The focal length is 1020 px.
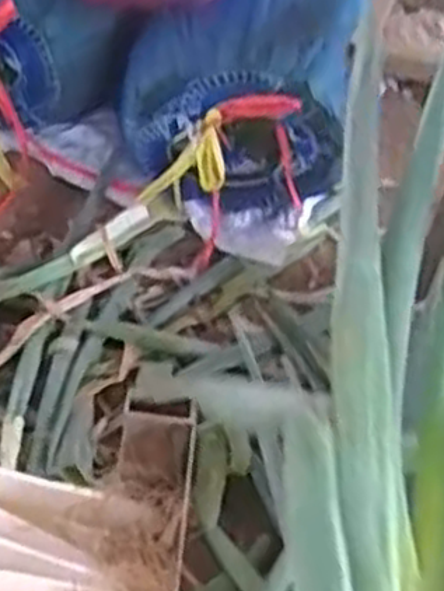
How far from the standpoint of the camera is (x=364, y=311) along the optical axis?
1.446 feet

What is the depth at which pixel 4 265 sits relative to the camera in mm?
1223

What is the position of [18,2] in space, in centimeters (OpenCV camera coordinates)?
(-26.3, -37.9, 132.0)

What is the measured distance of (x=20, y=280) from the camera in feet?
3.787

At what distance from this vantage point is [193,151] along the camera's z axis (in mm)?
1278

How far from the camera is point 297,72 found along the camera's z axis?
4.075ft

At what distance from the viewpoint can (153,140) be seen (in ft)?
4.306

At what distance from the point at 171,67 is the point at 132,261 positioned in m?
0.244

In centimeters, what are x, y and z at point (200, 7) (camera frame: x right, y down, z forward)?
(-2.8, -35.6, 129.2)

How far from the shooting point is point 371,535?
15.06 inches

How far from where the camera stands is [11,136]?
4.635 feet

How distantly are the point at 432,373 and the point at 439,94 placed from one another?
0.498ft

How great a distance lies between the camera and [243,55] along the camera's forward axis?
1.211 m

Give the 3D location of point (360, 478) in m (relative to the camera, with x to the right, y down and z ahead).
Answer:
(0.053, 0.070, 0.396)

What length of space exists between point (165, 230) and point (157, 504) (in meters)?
0.702

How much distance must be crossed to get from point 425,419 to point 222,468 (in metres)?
0.584
